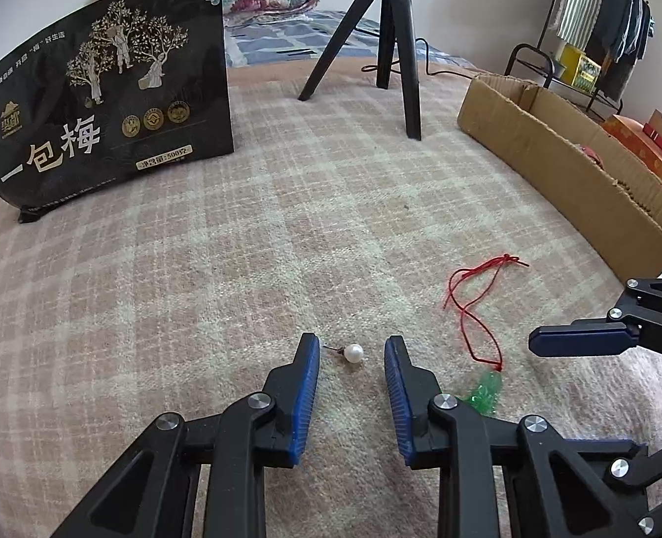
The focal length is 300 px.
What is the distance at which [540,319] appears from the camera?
14.6cm

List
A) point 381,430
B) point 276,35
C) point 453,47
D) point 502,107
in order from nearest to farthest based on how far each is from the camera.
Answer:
1. point 381,430
2. point 502,107
3. point 276,35
4. point 453,47

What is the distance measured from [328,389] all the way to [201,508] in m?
0.078

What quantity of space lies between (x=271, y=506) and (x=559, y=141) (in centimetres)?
29.8

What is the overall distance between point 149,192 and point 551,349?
270mm

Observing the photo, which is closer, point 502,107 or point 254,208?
point 254,208

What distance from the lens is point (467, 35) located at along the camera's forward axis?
1.348 m

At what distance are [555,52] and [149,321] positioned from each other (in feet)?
8.131

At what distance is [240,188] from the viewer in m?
0.195

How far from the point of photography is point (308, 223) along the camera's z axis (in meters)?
0.178

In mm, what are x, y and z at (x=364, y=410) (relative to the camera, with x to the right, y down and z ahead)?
(14, 60, 119)

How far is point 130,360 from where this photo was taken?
0.395 feet

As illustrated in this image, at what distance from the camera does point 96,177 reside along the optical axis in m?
0.181

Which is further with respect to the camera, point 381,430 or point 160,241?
point 160,241

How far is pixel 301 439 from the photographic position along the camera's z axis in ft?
0.238

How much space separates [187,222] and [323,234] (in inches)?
3.38

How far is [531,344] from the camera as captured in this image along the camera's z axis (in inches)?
4.87

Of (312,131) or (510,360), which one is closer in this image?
(510,360)

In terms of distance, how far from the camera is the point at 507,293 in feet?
0.515

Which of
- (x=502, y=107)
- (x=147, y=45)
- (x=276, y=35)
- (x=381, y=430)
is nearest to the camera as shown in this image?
(x=381, y=430)

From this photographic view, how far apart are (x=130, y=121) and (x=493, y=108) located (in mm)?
306

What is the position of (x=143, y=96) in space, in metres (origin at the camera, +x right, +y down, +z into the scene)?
(-0.135, -0.121, 0.159)

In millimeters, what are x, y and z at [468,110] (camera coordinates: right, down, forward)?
(139, -164, 258)
